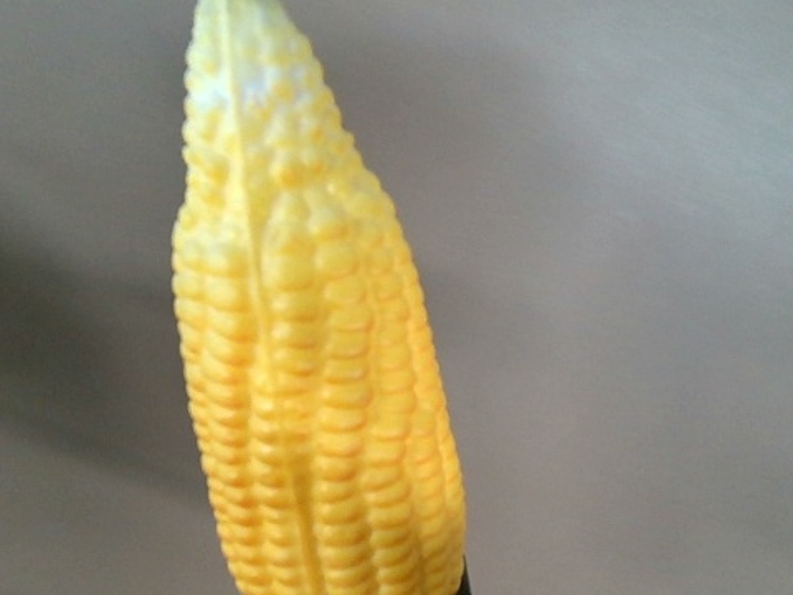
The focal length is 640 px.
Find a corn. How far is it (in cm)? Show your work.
Location: (316, 390)
Endpoints: (186, 388), (430, 335)
Size in the image = sqrt((430 - 186)^2 + (388 - 335)^2) = 250 px
Actual size ≈ 4.5 cm
Distance from the camera = focal length * actual size / size in the image = 640 * 4.5 / 250 = 11.5 cm
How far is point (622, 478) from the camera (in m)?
0.317
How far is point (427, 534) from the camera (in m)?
0.120
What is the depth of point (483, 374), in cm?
30.5
